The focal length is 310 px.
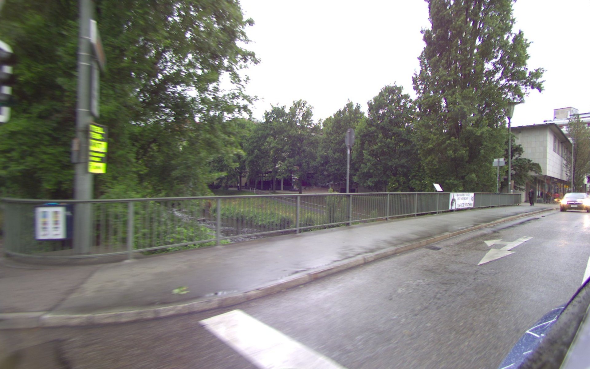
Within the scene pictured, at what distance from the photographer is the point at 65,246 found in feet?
27.0

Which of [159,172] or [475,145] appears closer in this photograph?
[159,172]

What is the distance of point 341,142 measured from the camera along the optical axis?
39018 mm

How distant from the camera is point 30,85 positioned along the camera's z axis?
6.47m

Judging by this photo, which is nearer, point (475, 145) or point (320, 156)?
point (475, 145)

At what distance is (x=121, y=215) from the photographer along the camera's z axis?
5.70m

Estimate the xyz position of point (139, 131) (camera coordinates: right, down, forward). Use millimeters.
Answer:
(-3594, -1137, 7260)

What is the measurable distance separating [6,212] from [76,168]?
1265 millimetres

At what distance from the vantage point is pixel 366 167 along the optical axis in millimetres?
34105

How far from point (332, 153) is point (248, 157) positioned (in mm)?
16584

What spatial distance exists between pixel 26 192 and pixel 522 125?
48.9 metres

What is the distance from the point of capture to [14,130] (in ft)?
19.3

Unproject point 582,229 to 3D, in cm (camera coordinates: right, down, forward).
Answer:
(1016, 164, 1063)

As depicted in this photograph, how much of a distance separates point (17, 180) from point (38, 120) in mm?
1709

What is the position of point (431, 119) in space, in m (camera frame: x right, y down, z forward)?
(13.43, -5.67, 29.13)

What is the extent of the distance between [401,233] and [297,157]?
36180 millimetres

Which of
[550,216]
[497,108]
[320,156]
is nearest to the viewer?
[550,216]

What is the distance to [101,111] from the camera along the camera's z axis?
6.23 meters

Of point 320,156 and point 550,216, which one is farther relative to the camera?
point 320,156

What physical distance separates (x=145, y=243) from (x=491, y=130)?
28.6 metres

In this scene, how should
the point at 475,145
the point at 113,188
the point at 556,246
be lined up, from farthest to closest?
the point at 475,145 > the point at 556,246 > the point at 113,188

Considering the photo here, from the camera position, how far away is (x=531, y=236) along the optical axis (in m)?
8.79

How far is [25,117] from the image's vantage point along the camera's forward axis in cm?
660
